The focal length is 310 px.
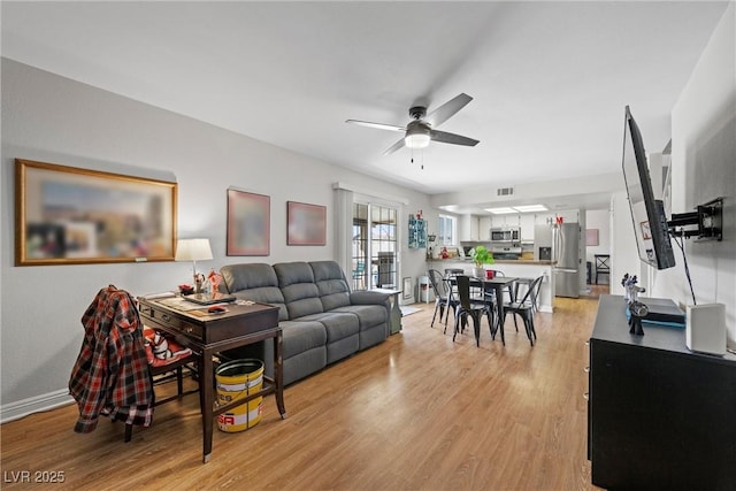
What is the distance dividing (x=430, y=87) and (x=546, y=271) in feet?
15.9

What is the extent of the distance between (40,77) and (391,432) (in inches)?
146

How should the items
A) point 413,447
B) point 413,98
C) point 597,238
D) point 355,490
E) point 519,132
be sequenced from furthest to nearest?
point 597,238, point 519,132, point 413,98, point 413,447, point 355,490

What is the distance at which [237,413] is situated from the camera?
2.12 meters

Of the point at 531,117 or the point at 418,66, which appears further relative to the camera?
the point at 531,117

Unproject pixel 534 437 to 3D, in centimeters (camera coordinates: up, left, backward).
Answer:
(-128, -111, -204)

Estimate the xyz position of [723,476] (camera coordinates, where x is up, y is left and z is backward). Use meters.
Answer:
(-0.89, -1.37, -1.18)

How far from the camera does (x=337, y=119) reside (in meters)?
3.18

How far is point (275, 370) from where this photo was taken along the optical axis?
231 cm

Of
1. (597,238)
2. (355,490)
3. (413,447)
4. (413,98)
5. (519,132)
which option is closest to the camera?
(355,490)

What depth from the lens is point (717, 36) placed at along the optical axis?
71.0 inches

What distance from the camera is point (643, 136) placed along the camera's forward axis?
3.61 meters

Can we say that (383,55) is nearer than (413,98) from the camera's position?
Yes

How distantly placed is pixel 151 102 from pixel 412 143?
8.10ft

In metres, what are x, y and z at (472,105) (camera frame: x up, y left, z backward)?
(1.30, -0.97, -2.86)

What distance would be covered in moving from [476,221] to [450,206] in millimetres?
3218

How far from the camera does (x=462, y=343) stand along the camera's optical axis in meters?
4.00

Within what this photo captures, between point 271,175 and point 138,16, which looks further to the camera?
point 271,175

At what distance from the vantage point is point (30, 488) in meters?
1.63

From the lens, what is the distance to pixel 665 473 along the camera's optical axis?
1292mm

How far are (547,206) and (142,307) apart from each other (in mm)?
7976

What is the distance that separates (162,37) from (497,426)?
346 cm

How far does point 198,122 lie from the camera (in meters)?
3.24
